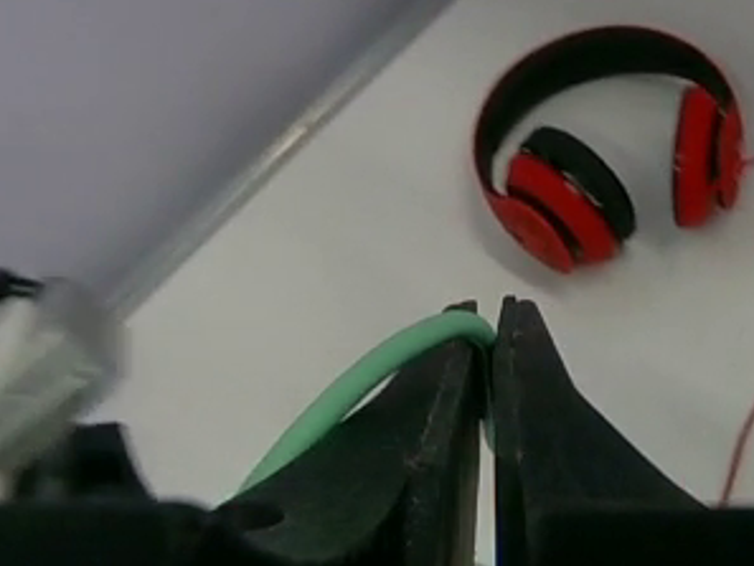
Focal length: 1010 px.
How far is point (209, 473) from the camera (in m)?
0.62
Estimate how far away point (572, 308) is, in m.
0.62
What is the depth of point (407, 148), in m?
0.73
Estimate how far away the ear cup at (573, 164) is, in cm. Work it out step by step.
Real size ~ 8.0 cm
Edges: (537, 130), (636, 225)
Size in pixels = sqrt((636 - 537)**2 + (225 - 130)**2) = 137 px
Distance = focal length * real size / size in pixels = 1010 * 8.0 / 137 = 59.0 cm
